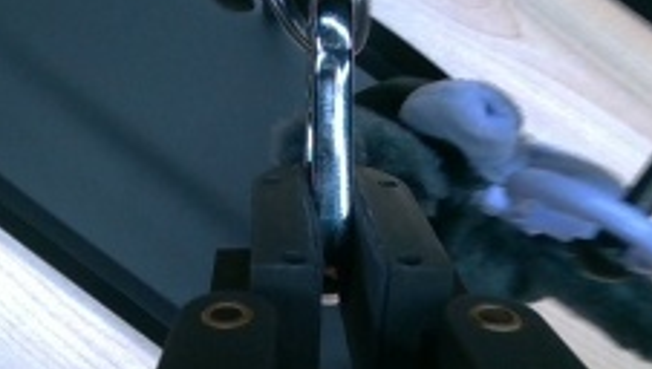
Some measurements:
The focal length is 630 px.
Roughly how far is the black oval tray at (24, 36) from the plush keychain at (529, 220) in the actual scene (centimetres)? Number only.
22.9
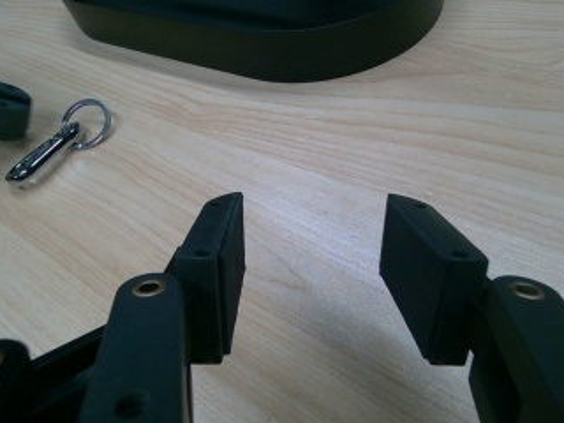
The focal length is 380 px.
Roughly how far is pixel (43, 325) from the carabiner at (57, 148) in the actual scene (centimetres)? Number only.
9.9
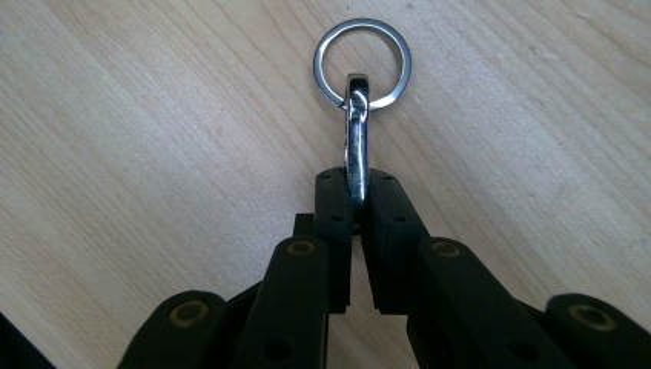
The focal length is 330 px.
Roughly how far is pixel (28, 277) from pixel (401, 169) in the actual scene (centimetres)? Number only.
13.7
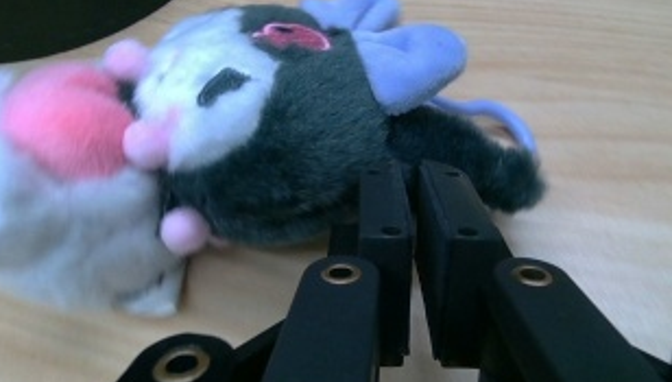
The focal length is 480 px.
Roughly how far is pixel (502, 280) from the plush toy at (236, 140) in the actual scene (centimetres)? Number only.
6.6
